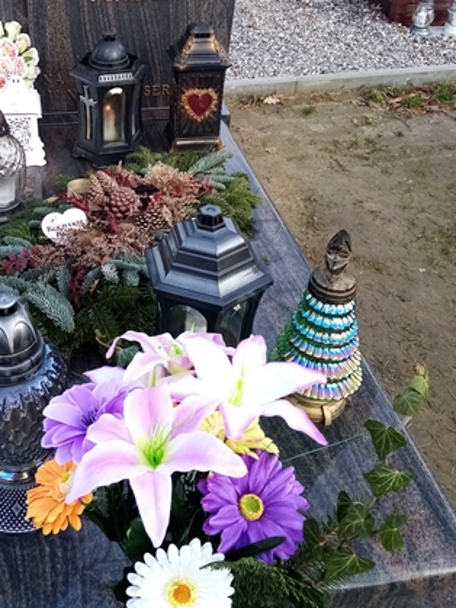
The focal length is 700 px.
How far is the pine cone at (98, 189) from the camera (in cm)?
177.0
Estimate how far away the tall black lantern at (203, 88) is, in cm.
194.3
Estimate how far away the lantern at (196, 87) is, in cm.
194.3
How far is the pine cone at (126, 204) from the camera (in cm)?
150.6
